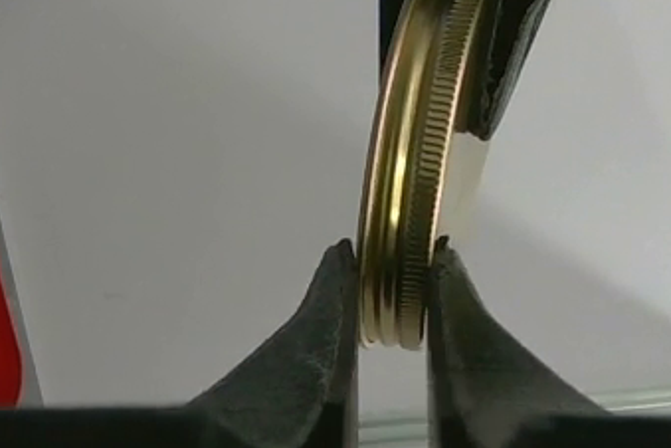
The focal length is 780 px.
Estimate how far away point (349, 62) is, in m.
0.668
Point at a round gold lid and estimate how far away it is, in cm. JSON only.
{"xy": [424, 68], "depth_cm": 12.7}
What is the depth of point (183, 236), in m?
0.729
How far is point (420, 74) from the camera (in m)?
0.127
